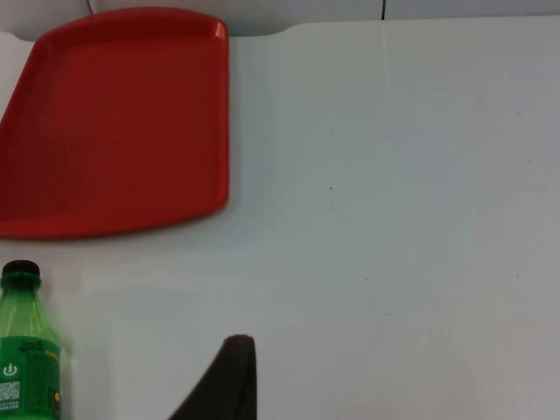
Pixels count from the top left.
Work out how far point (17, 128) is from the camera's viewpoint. 24.0 inches
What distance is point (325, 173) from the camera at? 21.4 inches
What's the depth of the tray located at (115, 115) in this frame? 24.4 inches
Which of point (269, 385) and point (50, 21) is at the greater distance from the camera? Point (50, 21)
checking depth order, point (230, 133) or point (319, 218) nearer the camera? Point (319, 218)
